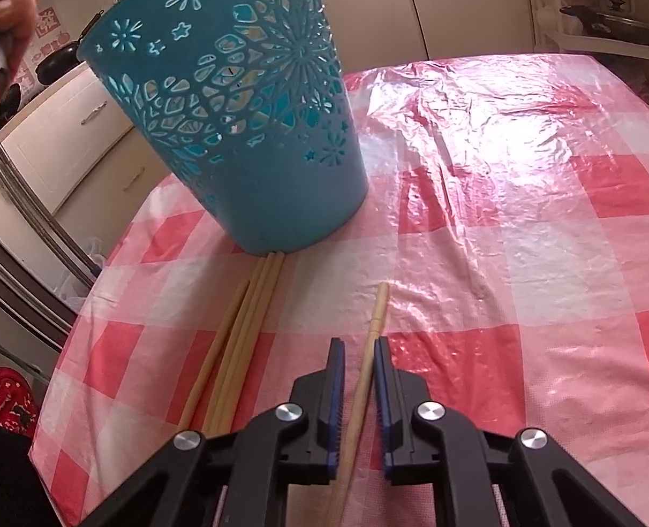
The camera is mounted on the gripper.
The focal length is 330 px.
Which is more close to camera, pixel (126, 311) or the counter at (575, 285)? The counter at (575, 285) is in front.
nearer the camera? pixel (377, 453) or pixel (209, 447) Going with pixel (209, 447).
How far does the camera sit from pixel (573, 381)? Its depth is about 0.087 m.
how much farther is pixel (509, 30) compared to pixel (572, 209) I'd say 0.577 m.
